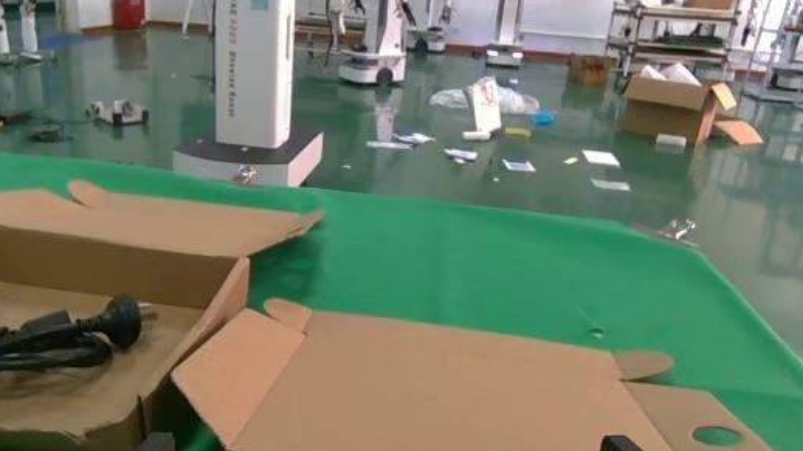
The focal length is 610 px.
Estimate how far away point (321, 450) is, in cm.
30.0
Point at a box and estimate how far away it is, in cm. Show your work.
Location: (464, 434)
Edges: (209, 425), (767, 447)
Size in pixels = √((767 − 209)² + (447 − 425)²) = 558 px
Real size ≈ 30.0 cm
Depth = focal length × real size ÷ size in pixels = 610 × 30.0 ÷ 558 = 32.8 cm
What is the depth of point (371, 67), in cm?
506.4
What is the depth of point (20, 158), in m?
0.847
